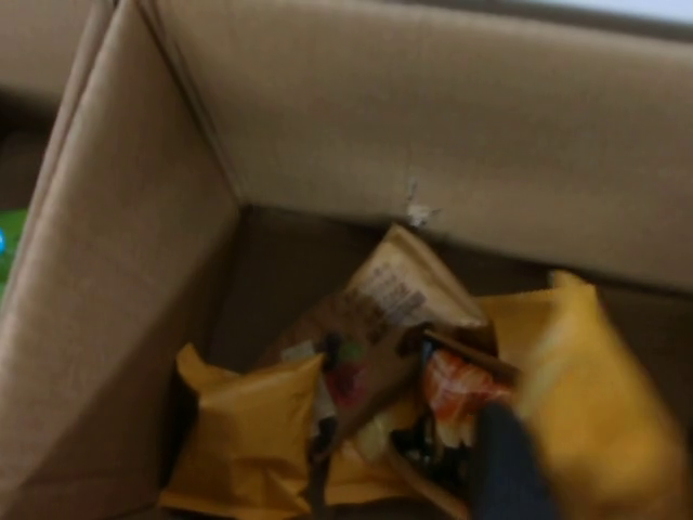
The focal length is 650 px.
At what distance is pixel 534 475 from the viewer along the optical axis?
0.289 feet

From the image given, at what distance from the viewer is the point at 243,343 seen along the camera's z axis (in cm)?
31.4

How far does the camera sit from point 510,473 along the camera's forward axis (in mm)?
88

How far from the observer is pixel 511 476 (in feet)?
0.287
